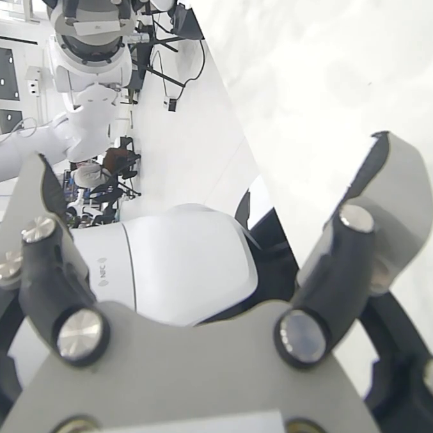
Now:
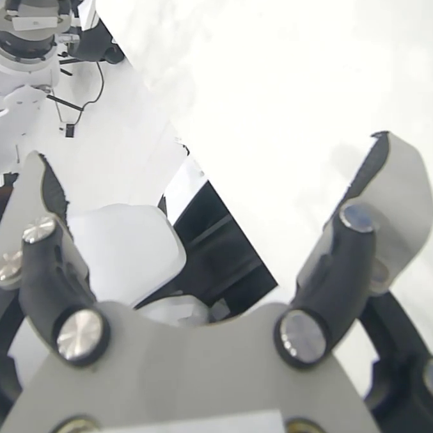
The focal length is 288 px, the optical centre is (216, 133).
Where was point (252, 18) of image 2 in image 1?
[369, 12]
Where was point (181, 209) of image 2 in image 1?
[266, 209]
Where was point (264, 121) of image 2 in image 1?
hidden
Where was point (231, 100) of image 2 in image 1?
[321, 129]
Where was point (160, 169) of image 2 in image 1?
[251, 155]
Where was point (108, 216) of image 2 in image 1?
[178, 220]
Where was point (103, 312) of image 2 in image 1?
on the gripper
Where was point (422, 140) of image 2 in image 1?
out of view
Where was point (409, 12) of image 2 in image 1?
out of view
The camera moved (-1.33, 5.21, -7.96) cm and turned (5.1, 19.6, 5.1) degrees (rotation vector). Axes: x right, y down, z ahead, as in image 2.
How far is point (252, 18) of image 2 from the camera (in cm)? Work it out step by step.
Match in image 1: (369, 12)
Lens distortion: small
Without the rotation = (369, 12) rotated by (-5.1, -19.6, -5.1) degrees = (247, 44)
Disparity in y = 44 - 18 = 26 px
Pixels from centre = 44 - 133 = -89 px
Depth = (focal length · move down - pixels from centre · move ahead) / disparity = (288 · 5.21 - (-89) · (-7.96)) / 26 = (1500.48 - 708.44) / 26 = 792.04 / 26 = 30.5 cm
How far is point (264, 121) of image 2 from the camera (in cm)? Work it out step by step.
Match in image 1: hidden, so can't triangulate
Depth ≈ 28.7 cm
